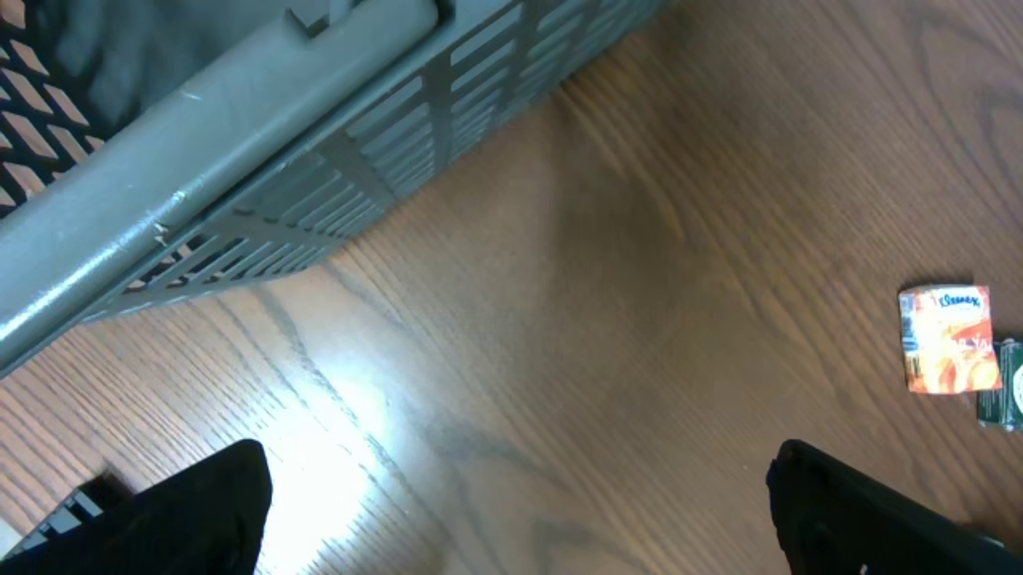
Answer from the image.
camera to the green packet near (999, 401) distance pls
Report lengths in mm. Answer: 370 millimetres
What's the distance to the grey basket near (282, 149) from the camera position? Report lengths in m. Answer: 0.124 metres
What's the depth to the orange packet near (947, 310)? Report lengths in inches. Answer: 14.0 inches
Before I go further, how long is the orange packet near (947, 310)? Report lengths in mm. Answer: 73 millimetres
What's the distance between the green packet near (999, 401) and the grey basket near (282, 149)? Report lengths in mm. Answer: 487 millimetres
